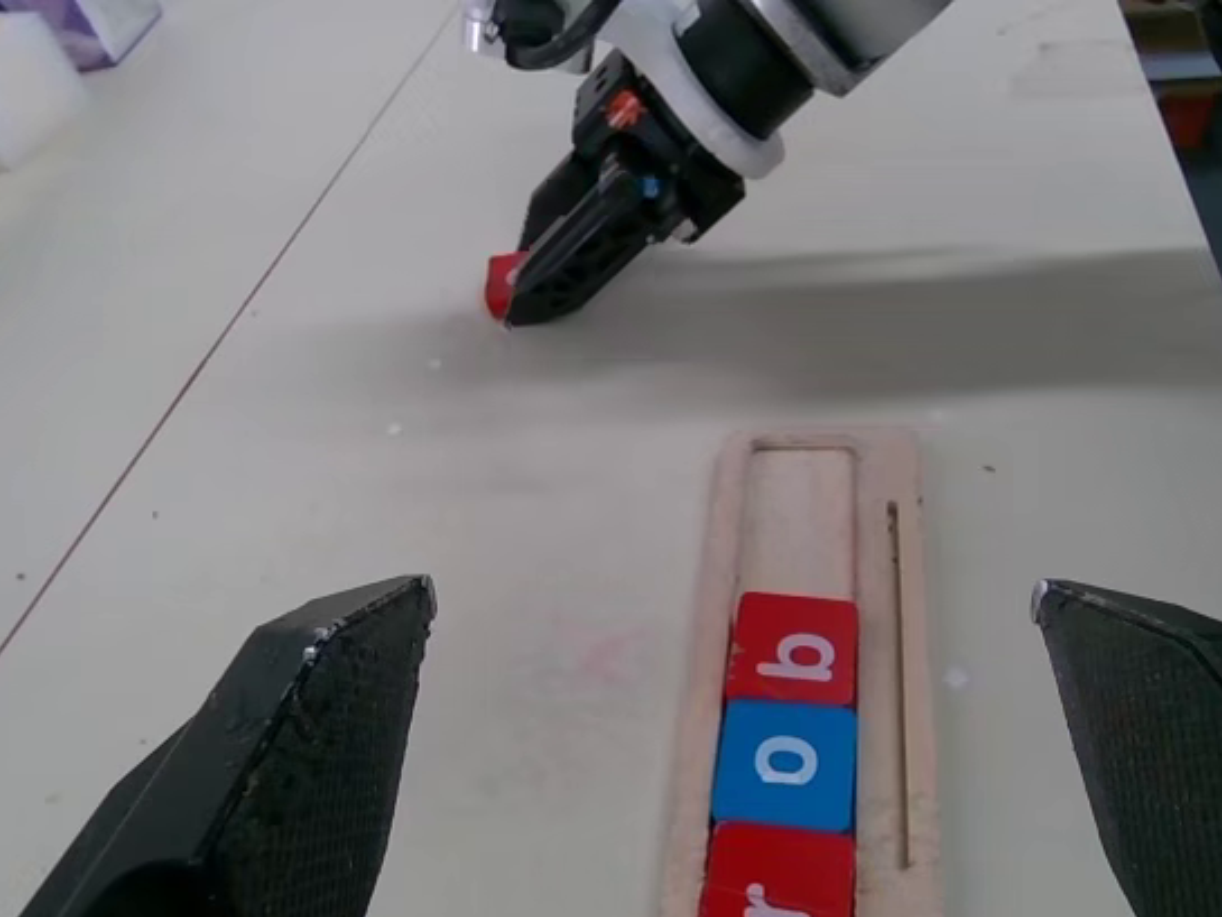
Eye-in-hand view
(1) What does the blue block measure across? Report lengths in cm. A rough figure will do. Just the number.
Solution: 3
